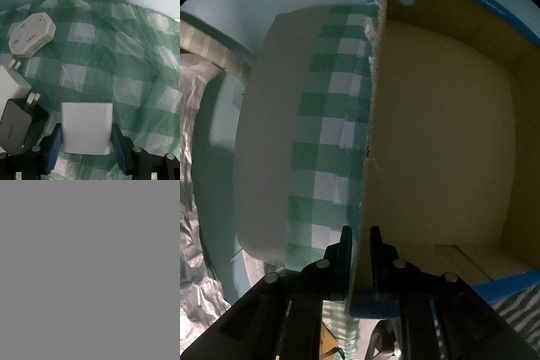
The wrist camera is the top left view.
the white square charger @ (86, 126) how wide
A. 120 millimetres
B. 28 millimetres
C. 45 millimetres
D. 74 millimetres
C
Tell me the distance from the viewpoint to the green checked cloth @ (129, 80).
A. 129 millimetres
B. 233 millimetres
A
